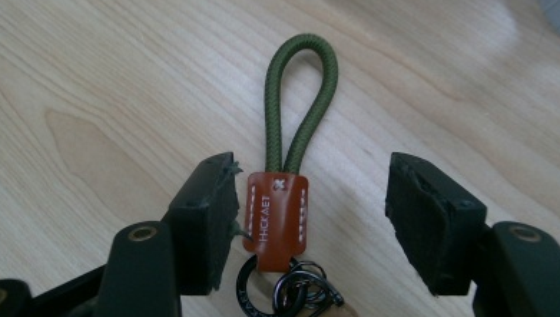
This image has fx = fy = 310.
Q: How far away does point 544,75 sit from the point where this was shot? Give it in m. Answer in a sentence.
A: The photo places point 544,75 at a depth of 0.143 metres.
Q: How far apart, point to point, are point 165,93 and point 476,119? Give it in m. Answer in a sentence.
A: Point 165,93 and point 476,119 are 0.145 metres apart.
Q: Camera-to-point 244,145 range? Give it in m. Answer in a sentence.
A: The camera sees point 244,145 at a depth of 0.142 metres.
Q: If I'm looking through this camera, how far away is point 476,119? Give it in m. Answer in a sentence.
A: The range from the camera to point 476,119 is 0.140 metres.
